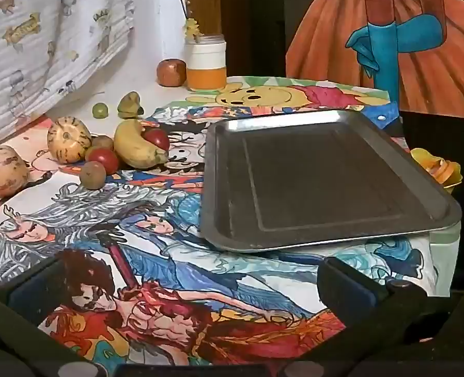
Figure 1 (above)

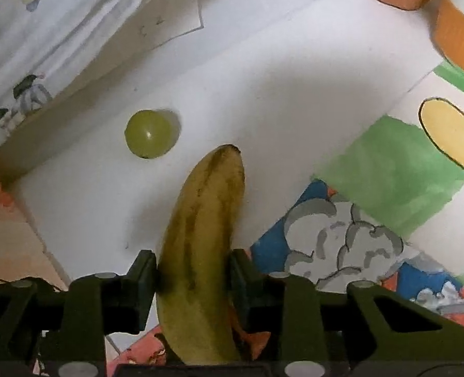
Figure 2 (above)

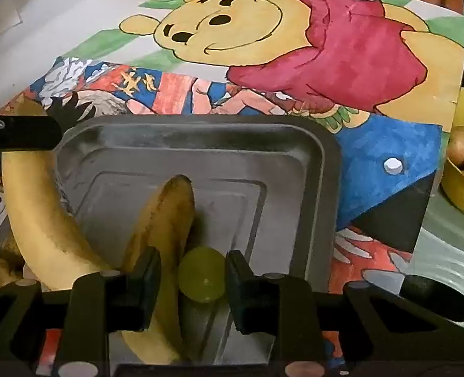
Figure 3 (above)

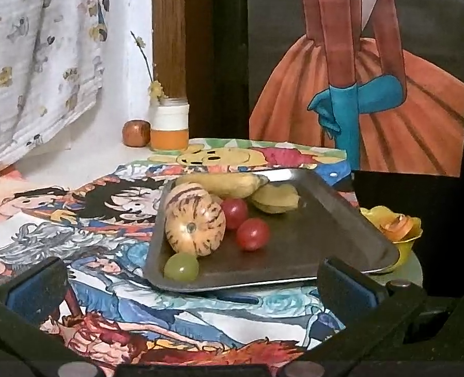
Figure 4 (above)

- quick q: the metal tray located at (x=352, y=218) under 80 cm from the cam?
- Yes.
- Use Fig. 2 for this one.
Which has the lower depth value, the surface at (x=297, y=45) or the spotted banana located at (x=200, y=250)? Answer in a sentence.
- The spotted banana located at (x=200, y=250) is the nearer one.
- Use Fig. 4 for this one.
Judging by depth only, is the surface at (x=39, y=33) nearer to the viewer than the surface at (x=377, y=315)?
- No.
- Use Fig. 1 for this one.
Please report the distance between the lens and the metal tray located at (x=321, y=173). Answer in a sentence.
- I'd estimate 36.9 cm.
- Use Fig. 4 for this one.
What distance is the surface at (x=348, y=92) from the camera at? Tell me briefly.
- 92.7 cm, roughly.
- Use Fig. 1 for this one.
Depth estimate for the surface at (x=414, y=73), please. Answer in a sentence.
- Its depth is about 85.0 cm.
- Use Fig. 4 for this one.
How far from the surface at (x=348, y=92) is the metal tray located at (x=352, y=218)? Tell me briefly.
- Looks like 64.6 cm.
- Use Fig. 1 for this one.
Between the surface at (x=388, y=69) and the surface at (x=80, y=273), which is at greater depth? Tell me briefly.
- Probably the surface at (x=388, y=69).
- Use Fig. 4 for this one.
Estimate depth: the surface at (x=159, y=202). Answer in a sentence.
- It's roughly 43.4 cm from the lens.
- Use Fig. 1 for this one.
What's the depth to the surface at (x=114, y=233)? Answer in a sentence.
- It's roughly 26.9 cm from the lens.
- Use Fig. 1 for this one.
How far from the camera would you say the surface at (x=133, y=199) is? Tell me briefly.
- Roughly 33.3 cm from the viewpoint.
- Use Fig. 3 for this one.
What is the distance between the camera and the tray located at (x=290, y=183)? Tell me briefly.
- 21.5 cm or so.
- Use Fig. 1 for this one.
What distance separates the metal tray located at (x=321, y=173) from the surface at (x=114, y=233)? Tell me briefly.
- Estimated: 20.4 cm.
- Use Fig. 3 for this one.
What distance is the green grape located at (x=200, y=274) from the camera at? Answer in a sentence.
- I'd estimate 17.5 cm.
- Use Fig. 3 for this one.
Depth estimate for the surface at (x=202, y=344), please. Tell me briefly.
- Close to 16.8 cm.
